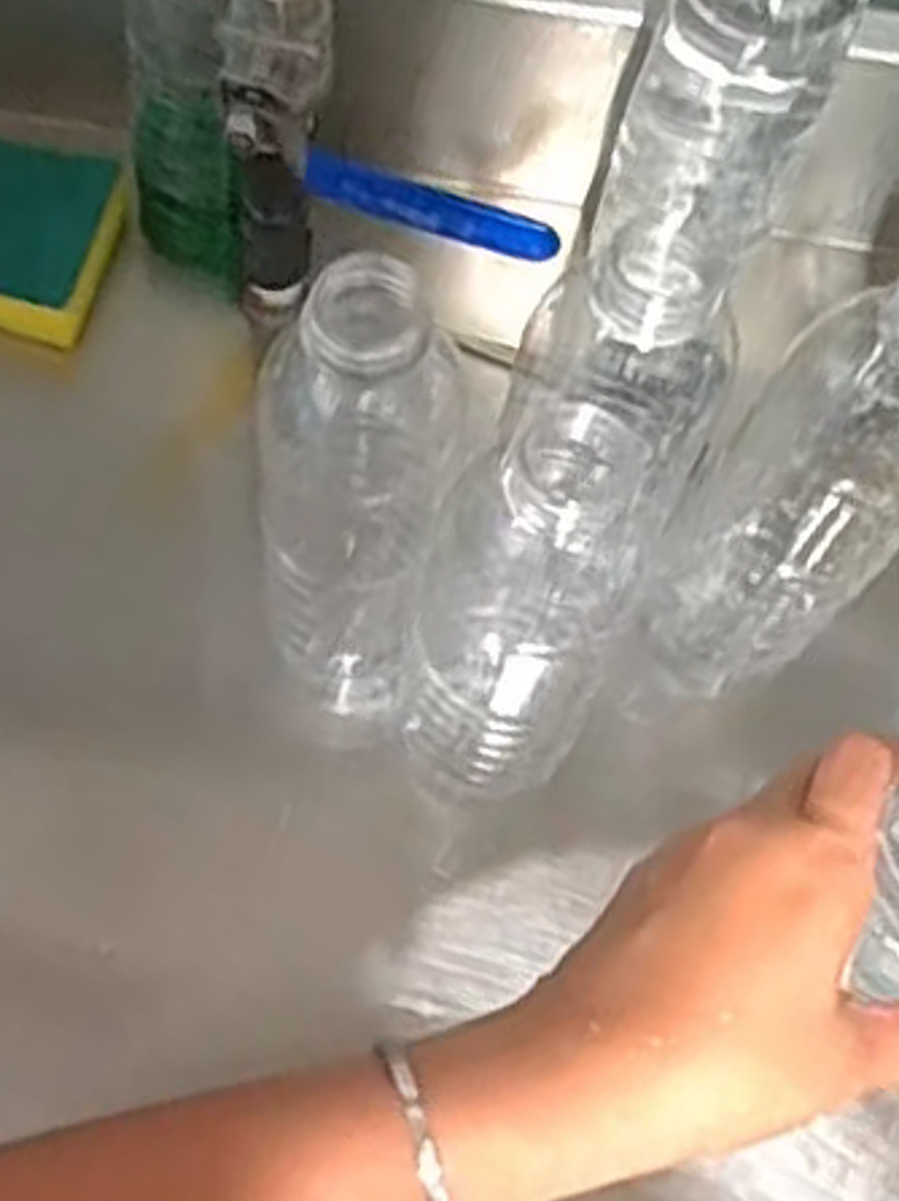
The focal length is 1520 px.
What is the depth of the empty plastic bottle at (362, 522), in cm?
46.8
